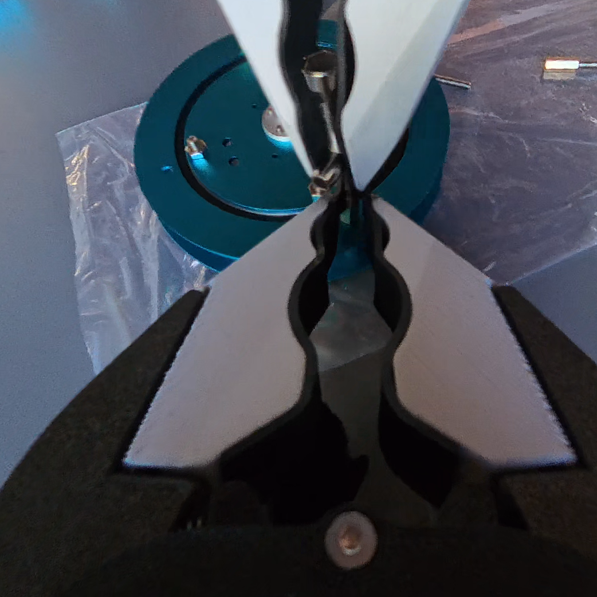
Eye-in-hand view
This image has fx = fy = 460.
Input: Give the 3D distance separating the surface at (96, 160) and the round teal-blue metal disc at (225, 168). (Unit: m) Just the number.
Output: 0.092
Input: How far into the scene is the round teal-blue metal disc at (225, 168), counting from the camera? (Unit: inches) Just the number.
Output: 6.6
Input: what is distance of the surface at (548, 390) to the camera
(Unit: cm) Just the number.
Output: 7.1
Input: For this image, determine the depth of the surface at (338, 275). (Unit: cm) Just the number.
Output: 15.9
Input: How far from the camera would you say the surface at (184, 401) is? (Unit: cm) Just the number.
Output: 7.7
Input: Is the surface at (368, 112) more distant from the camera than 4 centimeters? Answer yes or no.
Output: Yes.
